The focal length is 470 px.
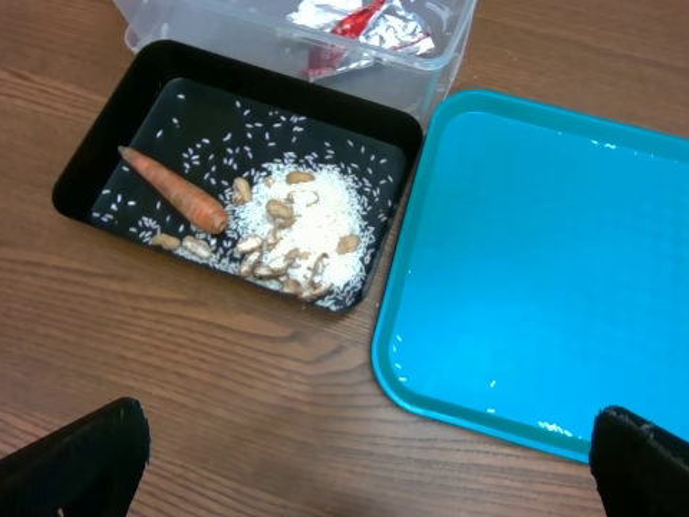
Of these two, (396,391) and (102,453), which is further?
(396,391)

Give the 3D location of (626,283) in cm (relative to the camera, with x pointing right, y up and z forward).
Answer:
(24.5, -2.2, 38.8)

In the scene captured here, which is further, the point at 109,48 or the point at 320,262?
the point at 109,48

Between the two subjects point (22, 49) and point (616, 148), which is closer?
point (616, 148)

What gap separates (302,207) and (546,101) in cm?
26.6

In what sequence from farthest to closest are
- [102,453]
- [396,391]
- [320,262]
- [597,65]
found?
[597,65], [320,262], [396,391], [102,453]

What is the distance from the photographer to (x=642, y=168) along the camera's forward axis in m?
0.42

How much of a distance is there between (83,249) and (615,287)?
46.2 cm

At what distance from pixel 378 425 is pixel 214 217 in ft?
0.71

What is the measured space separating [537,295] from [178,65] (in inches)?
15.43

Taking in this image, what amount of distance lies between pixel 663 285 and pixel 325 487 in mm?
330

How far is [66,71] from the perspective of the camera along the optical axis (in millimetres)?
478

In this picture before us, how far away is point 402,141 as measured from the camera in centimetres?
42.3

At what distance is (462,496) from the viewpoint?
1.133 feet

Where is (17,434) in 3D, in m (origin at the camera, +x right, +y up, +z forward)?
(-0.251, -0.135, 0.370)

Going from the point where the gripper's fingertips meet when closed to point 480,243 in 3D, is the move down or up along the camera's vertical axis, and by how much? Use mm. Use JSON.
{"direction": "up", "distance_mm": 47}

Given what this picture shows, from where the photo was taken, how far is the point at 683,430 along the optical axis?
0.35 m

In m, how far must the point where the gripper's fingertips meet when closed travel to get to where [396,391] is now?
0.27

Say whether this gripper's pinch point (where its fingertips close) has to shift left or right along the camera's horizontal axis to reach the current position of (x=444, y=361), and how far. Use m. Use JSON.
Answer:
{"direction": "right", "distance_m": 0.076}

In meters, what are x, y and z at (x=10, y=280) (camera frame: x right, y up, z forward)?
(-0.283, -0.019, 0.410)

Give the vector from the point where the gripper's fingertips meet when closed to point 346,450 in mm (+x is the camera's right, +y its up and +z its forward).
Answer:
(-3, -113, 263)

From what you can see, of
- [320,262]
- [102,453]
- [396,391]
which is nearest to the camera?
[102,453]

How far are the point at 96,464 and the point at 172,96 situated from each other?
0.44 metres

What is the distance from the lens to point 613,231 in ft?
1.33

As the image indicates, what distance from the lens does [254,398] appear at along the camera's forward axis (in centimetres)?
37.2

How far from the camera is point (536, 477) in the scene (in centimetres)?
34.7

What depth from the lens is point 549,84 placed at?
460 millimetres
